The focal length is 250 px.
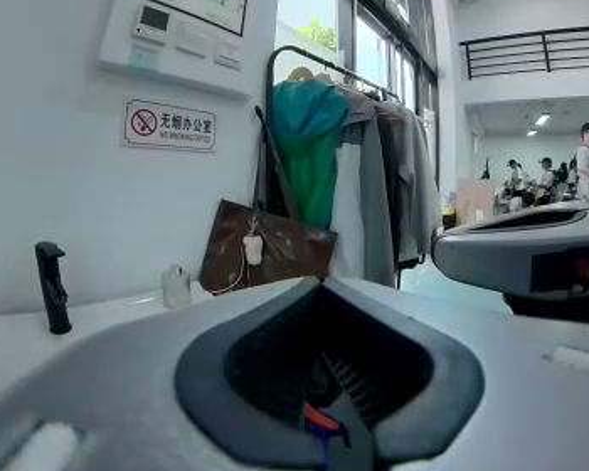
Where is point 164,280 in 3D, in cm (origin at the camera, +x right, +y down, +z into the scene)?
(-29.7, 11.3, 57.8)

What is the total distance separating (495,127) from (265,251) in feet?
20.47

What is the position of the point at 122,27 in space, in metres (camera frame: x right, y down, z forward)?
(-0.393, -0.413, 0.373)

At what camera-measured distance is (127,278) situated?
581 millimetres

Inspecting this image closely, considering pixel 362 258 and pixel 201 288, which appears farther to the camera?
pixel 362 258

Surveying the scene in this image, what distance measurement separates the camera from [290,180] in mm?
816

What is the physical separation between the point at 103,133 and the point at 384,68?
2.23 meters

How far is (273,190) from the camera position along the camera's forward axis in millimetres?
767

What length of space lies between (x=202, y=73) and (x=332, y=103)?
41.2cm

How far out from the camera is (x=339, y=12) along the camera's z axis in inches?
51.23

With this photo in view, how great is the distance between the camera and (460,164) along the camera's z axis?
132.55 inches

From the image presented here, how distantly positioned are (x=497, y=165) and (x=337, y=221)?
599.1 centimetres

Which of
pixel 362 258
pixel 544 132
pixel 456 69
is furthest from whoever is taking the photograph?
pixel 544 132

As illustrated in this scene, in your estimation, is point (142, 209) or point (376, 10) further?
point (376, 10)

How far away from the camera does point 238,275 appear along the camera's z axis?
2.247 feet

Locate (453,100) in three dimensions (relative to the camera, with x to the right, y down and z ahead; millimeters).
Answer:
(2309, -1828, 2874)

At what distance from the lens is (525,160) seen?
4.16 metres

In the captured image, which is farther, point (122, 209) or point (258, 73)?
point (258, 73)

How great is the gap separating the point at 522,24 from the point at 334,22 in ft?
14.09

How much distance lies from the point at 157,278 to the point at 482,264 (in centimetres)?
69.1

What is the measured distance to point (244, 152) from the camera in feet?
2.34

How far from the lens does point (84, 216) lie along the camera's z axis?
1.590 feet

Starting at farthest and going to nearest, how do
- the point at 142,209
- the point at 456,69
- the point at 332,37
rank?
the point at 456,69 > the point at 332,37 > the point at 142,209
